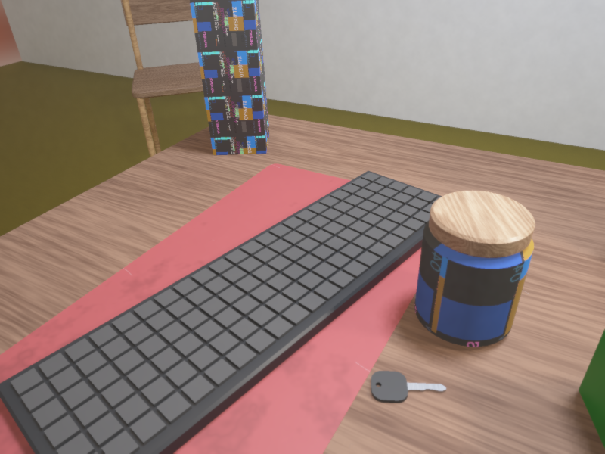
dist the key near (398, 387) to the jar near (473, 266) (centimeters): 10
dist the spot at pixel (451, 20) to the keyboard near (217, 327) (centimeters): 254
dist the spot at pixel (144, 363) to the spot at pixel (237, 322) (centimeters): 7
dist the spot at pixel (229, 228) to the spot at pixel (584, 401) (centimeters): 35
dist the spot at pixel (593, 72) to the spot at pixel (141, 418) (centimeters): 261
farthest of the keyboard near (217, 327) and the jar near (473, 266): keyboard
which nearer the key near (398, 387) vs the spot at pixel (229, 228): key near (398, 387)
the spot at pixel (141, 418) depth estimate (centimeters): 30
